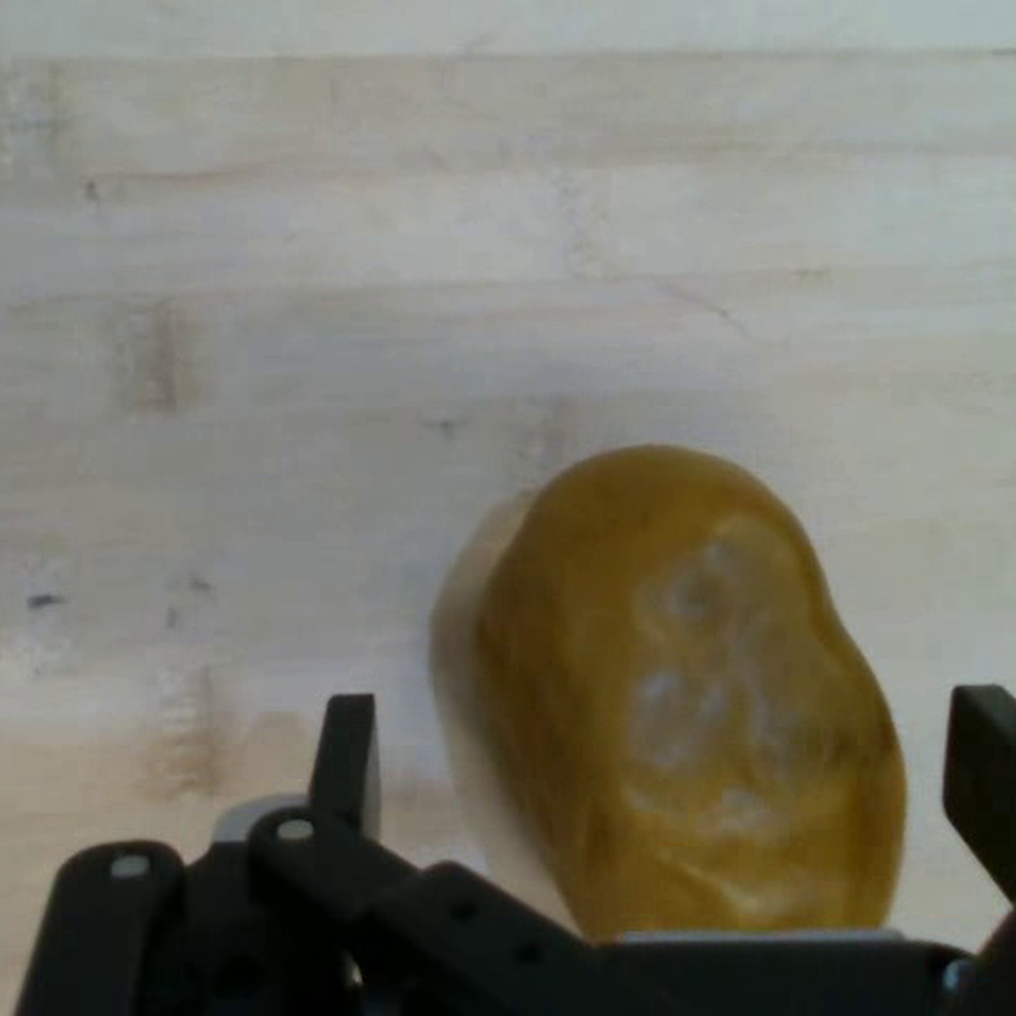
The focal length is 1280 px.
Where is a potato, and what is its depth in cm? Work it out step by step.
Location: (697, 750)
Endpoints: (515, 795), (848, 636)
Apparent size = sqrt((848 - 515)**2 + (795 - 636)**2) = 369 px
True size ~ 6.1 cm
Distance from the camera = focal length * true size / apparent size = 1280 * 6.1 / 369 = 21.2 cm
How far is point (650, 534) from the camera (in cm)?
20.2
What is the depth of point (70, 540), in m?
0.237
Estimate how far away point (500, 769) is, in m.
0.241
